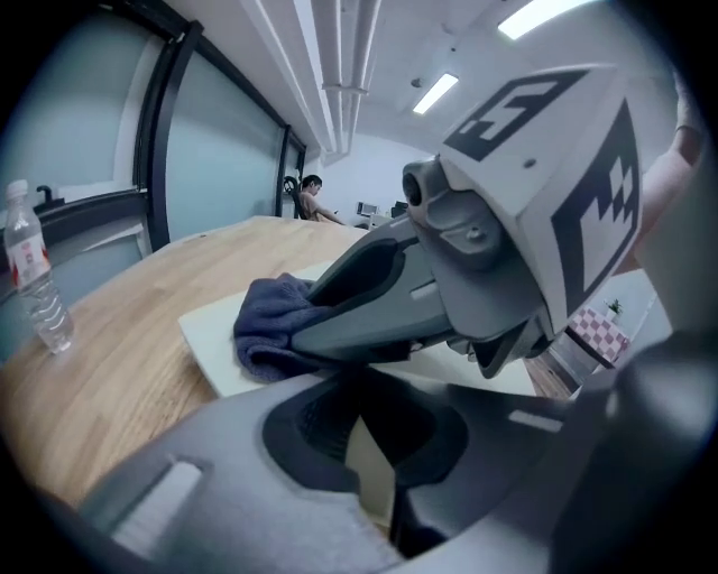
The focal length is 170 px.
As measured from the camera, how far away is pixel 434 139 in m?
3.255

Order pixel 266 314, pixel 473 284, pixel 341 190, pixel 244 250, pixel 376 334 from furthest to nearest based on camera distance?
pixel 341 190 > pixel 244 250 > pixel 266 314 > pixel 376 334 > pixel 473 284

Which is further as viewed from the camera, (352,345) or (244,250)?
(244,250)

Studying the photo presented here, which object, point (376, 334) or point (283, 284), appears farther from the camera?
point (283, 284)

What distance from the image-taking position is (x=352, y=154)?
3241mm

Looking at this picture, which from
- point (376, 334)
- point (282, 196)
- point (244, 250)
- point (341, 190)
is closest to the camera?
point (376, 334)

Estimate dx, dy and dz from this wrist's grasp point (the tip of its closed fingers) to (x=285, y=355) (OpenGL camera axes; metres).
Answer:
(-0.062, 0.001, -0.002)

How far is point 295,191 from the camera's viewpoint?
1.609 meters

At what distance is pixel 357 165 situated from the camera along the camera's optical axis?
335.5 cm

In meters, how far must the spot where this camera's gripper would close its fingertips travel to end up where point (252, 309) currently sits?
0.095

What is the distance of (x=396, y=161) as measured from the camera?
342.4 centimetres

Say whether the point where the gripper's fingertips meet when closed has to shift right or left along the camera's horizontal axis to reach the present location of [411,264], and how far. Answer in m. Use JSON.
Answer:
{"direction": "right", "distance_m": 0.022}

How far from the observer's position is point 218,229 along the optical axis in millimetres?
602

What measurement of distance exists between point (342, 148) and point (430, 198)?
3981 millimetres

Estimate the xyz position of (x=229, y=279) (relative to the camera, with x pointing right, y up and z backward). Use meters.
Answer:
(-0.254, 0.007, -0.284)

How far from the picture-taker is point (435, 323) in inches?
2.80

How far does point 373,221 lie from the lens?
68.47 inches

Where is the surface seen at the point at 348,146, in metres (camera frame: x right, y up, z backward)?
(-0.222, 2.702, -2.795)

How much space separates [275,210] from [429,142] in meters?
3.968

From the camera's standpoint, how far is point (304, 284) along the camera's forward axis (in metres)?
0.142

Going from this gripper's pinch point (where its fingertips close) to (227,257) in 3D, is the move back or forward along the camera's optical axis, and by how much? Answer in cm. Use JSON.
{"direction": "forward", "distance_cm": 25.7}

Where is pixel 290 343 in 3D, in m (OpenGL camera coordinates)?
(-0.052, -0.045, -0.117)

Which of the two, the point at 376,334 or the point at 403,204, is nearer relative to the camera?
the point at 376,334

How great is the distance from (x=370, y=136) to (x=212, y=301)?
446.2cm

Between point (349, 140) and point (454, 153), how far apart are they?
351.4cm

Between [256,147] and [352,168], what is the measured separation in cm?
264.5

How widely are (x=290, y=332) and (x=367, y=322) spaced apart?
62 mm
